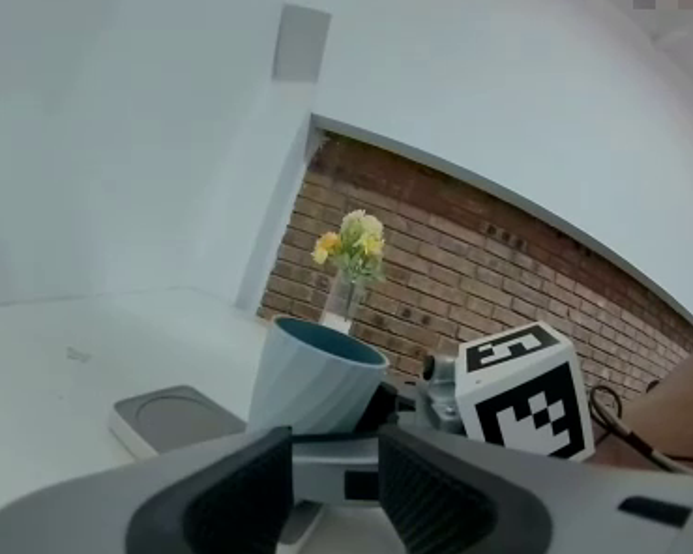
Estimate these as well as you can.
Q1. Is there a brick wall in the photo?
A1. Yes, there is

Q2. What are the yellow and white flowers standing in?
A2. The flowers are in a clear vase.

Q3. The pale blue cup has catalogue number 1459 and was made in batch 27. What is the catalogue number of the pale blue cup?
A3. The pale blue cup's catalogue number is 1459.

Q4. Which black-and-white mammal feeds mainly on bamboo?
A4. The giant panda

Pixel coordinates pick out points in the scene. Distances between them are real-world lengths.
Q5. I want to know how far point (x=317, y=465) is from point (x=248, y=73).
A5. 0.87 meters

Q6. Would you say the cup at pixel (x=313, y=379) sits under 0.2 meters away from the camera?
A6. yes

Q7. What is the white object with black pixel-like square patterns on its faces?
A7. A marker cube

